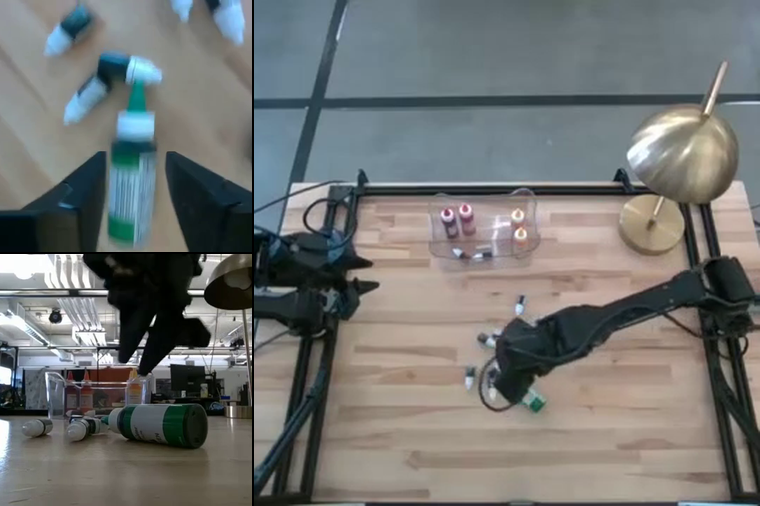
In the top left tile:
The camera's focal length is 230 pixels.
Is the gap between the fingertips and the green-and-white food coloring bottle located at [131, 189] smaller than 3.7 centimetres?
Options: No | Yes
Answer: No
